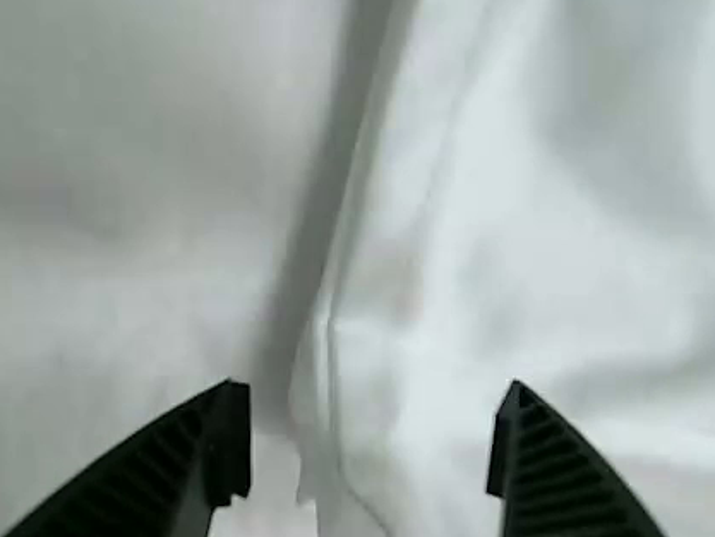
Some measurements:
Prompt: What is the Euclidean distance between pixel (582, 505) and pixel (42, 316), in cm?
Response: 10 cm.

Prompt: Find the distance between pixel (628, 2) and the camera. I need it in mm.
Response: 137 mm.

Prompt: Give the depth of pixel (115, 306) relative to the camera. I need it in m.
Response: 0.15 m.

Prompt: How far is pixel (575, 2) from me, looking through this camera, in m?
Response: 0.14 m.

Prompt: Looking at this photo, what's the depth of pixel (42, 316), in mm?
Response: 147 mm.

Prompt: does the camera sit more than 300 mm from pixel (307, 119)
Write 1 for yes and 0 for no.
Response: 0

